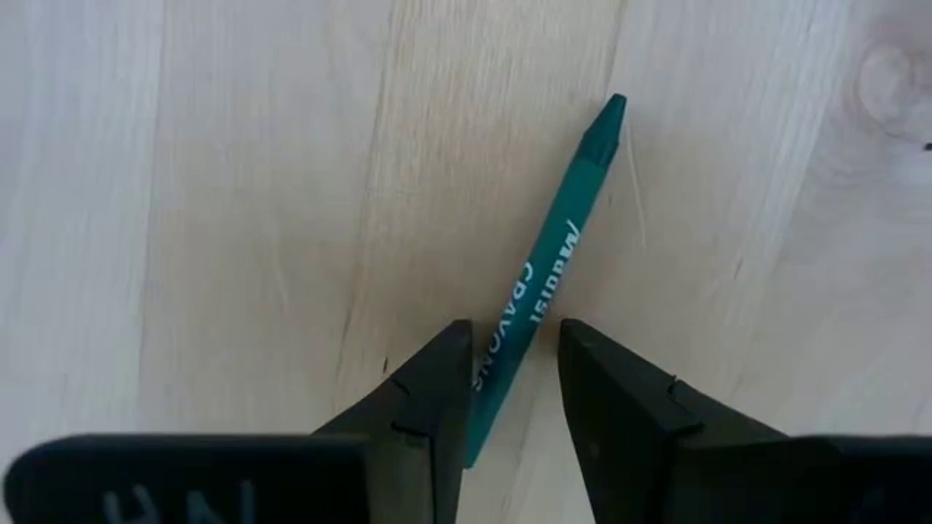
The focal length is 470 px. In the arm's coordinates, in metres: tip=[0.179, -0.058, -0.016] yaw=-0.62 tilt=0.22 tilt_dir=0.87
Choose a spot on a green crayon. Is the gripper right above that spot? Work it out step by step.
Green crayon: at (542, 270)
Going straight down, the gripper lands at: (513, 348)
Error right in the picture ≈ 0.005 m
Error up in the picture ≈ 0.020 m
Picture right, in the arm's axes = (cos(yaw), sin(yaw)) = (cos(-0.62), sin(-0.62)) = (0.814, -0.581)
Picture up, in the arm's axes = (-sin(yaw), cos(yaw)) = (0.581, 0.814)
Move = error right × picture right + error up × picture up = 0.005 × (0.814, -0.581) + 0.020 × (0.581, 0.814) = (0.016, 0.013) m
Goal = tip + move = (0.179, -0.058) + (0.016, 0.013) = (0.195, -0.045) m
Distance to move = √(0.016² + 0.013²) = 0.021 m
Lined up (within 0.02 m)? 0.021 ≥ 0.02, so no
